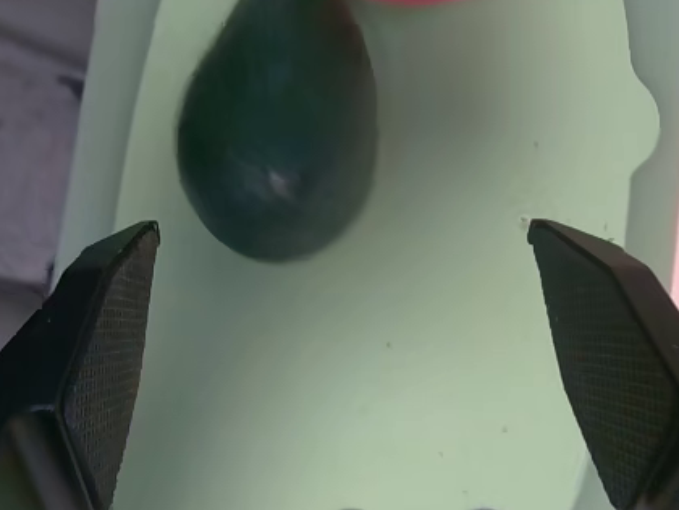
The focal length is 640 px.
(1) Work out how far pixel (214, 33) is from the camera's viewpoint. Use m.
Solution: 0.206 metres.
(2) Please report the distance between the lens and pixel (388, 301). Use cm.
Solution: 21.5 centimetres.
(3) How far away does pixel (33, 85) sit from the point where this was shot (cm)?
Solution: 91.1 centimetres.
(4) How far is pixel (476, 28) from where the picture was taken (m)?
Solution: 0.219 metres.
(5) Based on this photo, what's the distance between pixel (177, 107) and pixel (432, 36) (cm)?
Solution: 9.1 centimetres.
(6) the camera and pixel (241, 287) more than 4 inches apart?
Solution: Yes.
